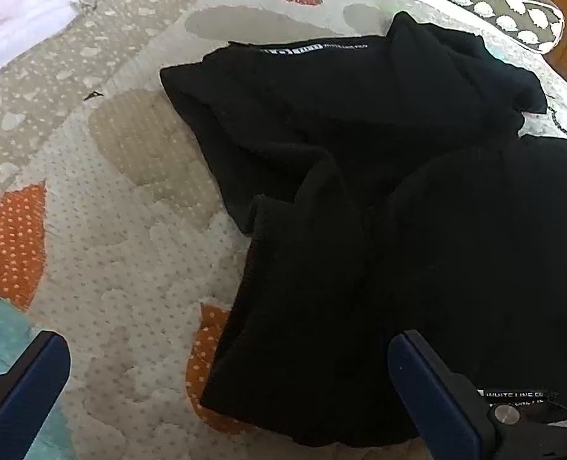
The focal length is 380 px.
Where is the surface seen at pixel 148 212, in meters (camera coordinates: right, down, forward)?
(-0.069, -0.009, 0.185)

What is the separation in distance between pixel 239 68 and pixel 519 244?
0.714ft

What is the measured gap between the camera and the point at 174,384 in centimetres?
14.0

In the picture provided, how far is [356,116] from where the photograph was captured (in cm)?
24.2

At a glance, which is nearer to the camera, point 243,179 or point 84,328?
point 84,328

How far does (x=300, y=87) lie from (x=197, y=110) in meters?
0.08

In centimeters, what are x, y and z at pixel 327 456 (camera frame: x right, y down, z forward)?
(2.1, 9.3, 13.6)

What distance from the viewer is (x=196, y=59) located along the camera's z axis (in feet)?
0.90

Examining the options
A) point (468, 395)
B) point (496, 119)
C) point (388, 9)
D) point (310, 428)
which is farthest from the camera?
point (388, 9)

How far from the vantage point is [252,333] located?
13.2 cm

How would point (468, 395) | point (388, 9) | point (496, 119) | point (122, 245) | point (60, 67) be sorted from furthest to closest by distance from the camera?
point (388, 9) → point (496, 119) → point (60, 67) → point (122, 245) → point (468, 395)

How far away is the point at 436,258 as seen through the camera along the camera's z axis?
175 mm

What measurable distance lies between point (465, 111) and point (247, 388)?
282 mm

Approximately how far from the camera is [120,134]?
0.21 metres

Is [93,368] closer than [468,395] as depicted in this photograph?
No

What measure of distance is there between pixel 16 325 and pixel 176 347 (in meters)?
0.07

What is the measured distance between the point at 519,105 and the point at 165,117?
363 millimetres

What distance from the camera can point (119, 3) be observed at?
0.31 meters

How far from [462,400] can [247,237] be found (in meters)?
0.13

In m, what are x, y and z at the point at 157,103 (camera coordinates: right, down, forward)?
(-0.083, -0.085, 0.234)

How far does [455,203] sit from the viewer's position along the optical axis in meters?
0.20

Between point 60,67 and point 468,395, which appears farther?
point 60,67

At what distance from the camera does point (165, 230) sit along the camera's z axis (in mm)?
182
